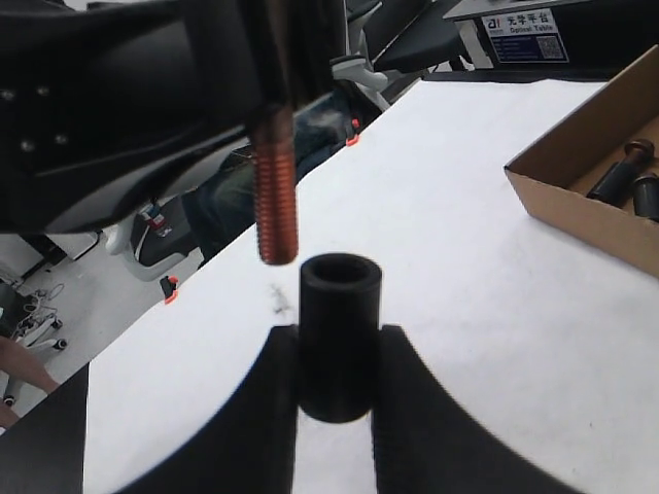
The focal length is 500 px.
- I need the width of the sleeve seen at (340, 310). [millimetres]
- approx. 17 mm
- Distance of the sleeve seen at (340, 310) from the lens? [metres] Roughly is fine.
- approx. 0.10 m
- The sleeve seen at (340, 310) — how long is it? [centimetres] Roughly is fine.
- approx. 4 cm
